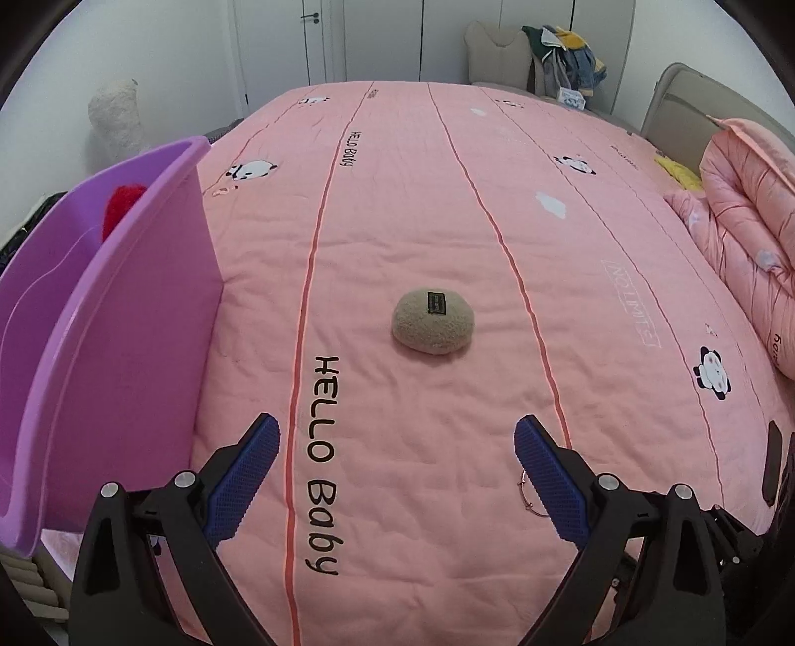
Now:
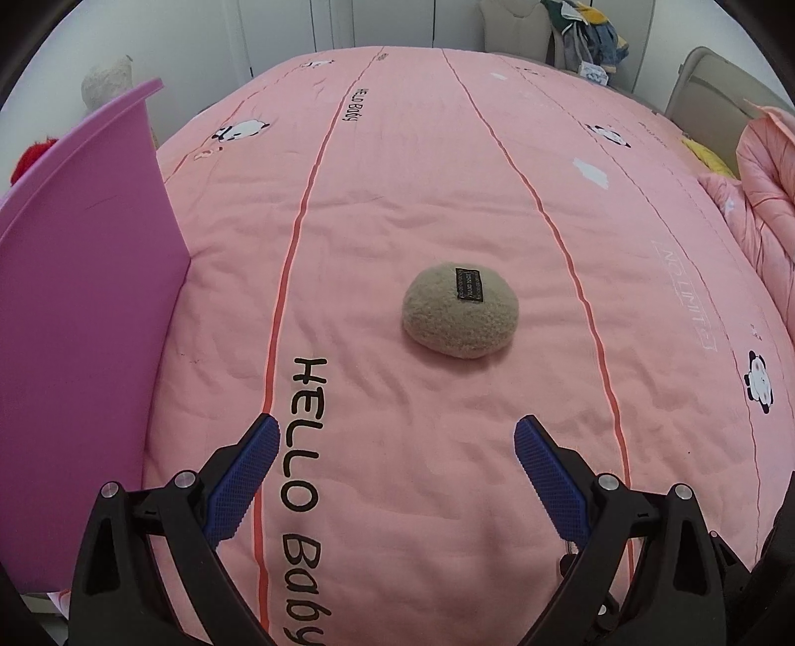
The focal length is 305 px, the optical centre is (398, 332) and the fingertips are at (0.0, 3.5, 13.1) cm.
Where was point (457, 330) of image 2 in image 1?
[429, 334]
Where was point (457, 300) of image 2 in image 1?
[428, 313]
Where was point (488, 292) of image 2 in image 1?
[449, 308]
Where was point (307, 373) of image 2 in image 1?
[325, 367]
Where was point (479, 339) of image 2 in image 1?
[444, 339]
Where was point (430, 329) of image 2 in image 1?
[411, 333]
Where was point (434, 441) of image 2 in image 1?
[417, 410]
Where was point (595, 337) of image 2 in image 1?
[538, 339]
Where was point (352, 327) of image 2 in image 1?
[356, 334]
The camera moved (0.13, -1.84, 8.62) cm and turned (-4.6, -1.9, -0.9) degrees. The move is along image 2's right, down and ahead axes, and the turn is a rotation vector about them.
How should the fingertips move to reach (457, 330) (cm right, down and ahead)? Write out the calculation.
Match in image 1: (429, 334)
Lens distortion: small
With the camera's turn undone = (429, 334) rotated by (4.6, 1.9, 0.9) degrees = (440, 310)
Disparity in y = 310 - 330 = -20 px
Pixels from centre = 310 - 332 = -22 px
Depth = (focal length * move down - pixels from centre * move ahead) / disparity = (305 * (-1.84) - (-22) * 8.62) / (-20) = (-561.2 - (-189.64)) / (-20) = -371.56 / (-20) = 18.6 cm
Right of the camera = (x - centre x) * depth / focal length = (457 - 398) * 18.6 / 305 = 3.6 cm
Down from the camera = (y - centre y) * depth / focal length = (330 - 332) * 18.6 / 305 = -0.1 cm
Offset = (right, down, depth) - fingertips = (3.6, -0.1, 18.6) - (0.0, 3.5, 13.1) = (3.6, -3.6, 5.5) cm
Between the fingers? no
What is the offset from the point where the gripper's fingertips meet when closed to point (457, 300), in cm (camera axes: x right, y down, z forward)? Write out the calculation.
Match in image 1: (428, 313)
Lens distortion: small
With the camera's turn undone = (428, 313) rotated by (4.6, 1.9, 0.9) degrees = (439, 289)
Disparity in x = 439 - 457 = -18 px
Pixels from centre = 439 - 398 = 41 px
Depth = (focal length * move right - pixels from centre * move ahead) / disparity = (305 * 0.13 - 41 * 8.62) / (-18) = (39.65 - 353.42) / (-18) = -313.77 / (-18) = 17.4 cm
Right of the camera = (x - centre x) * depth / focal length = (457 - 398) * 17.4 / 305 = 3.4 cm
Down from the camera = (y - centre y) * depth / focal length = (300 - 332) * 17.4 / 305 = -1.8 cm
Offset = (right, down, depth) - fingertips = (3.4, -1.8, 17.4) - (0.0, 3.5, 13.1) = (3.4, -5.3, 4.3) cm
Between the fingers? no
